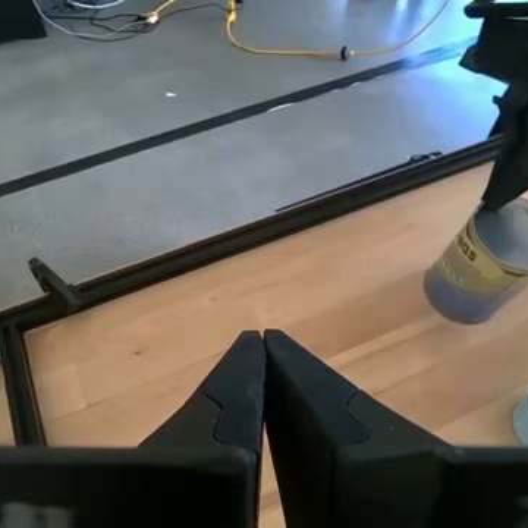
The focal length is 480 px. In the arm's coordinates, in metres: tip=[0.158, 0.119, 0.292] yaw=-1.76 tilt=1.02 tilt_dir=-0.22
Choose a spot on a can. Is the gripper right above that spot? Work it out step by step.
Can: at (506, 248)
Going straight down, the gripper lands: below the picture
Offset right in the picture: about 0.218 m
Offset up in the picture: about 0.176 m
Picture right, in the arm's axes = (cos(yaw), sin(yaw)) = (cos(-1.76), sin(-1.76)) = (-0.188, -0.982)
Picture up, in the arm's axes = (-sin(yaw), cos(yaw)) = (0.982, -0.188)
Move = offset right * picture right + offset up * picture up = 0.218 * (-0.188, -0.982) + 0.176 * (0.982, -0.188) = (0.132, -0.247) m
Goal = tip + move = (0.158, 0.119) + (0.132, -0.247) = (0.290, -0.128) m
Length of the move = sqrt(0.132^2 + (-0.247)^2) = 0.280 m
Lined up (within 0.02 m)? 0.280 >= 0.02, so no
